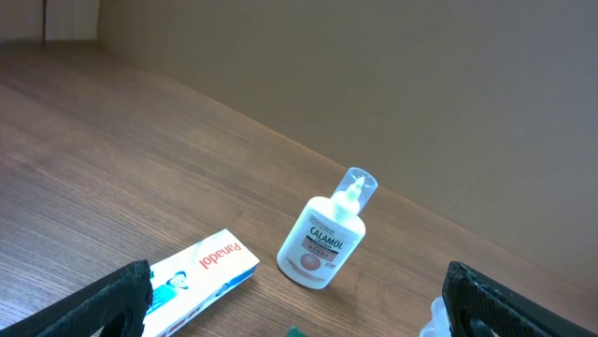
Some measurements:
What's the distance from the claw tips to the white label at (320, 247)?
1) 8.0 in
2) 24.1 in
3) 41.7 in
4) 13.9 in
1) 8.0 in
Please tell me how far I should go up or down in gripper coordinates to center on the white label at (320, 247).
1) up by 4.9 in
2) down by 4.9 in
2) down by 4.9 in
